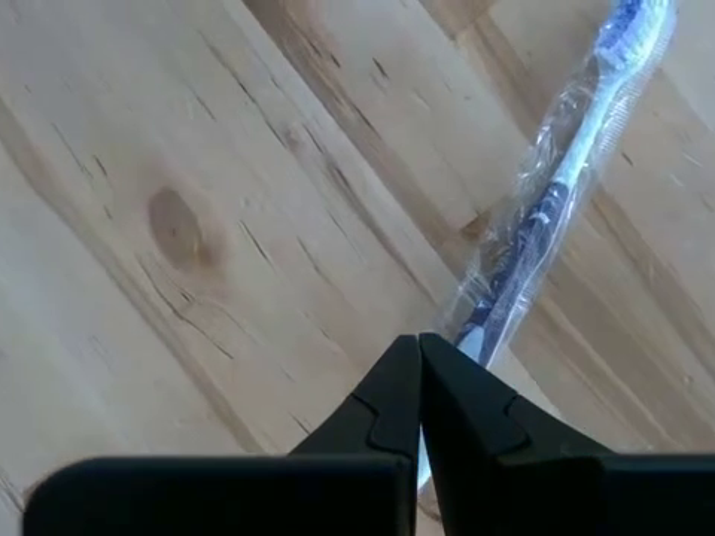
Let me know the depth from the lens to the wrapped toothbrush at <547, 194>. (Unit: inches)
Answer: 5.6 inches
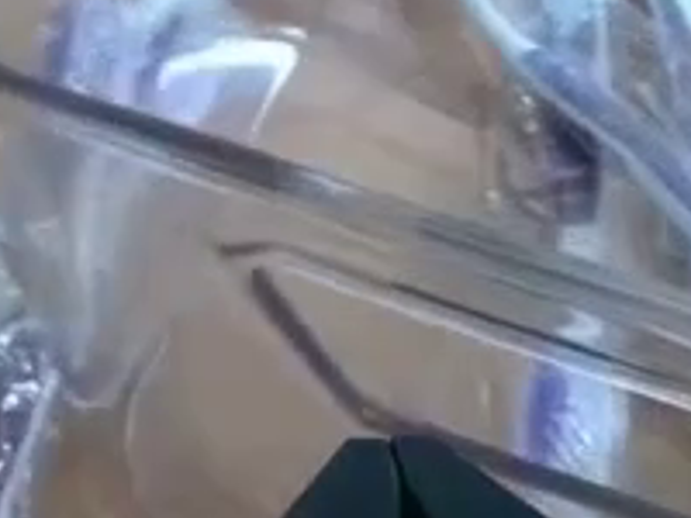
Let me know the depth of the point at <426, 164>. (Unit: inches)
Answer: 9.0 inches
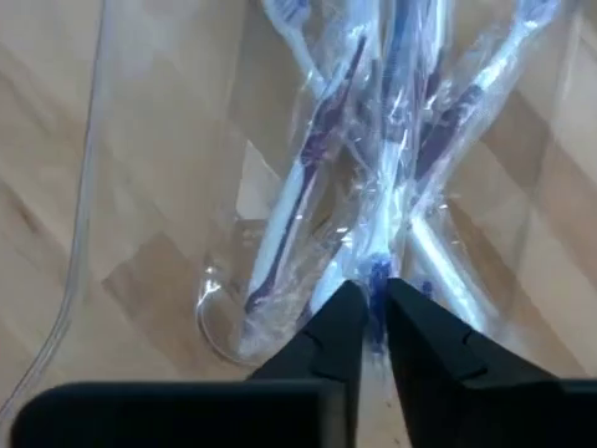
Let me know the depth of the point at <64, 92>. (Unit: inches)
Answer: 7.3 inches
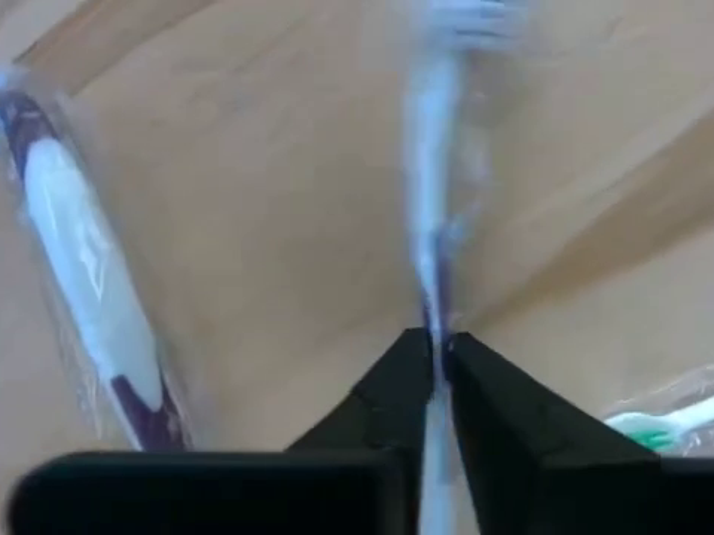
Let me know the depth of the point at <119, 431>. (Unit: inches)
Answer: 4.7 inches
